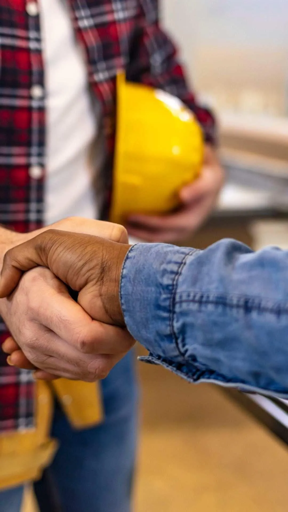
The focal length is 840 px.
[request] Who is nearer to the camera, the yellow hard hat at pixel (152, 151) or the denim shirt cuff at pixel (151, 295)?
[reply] denim shirt cuff
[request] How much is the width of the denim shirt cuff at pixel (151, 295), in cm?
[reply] 5.3
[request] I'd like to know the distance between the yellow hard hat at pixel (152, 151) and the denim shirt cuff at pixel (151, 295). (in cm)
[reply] 46.6
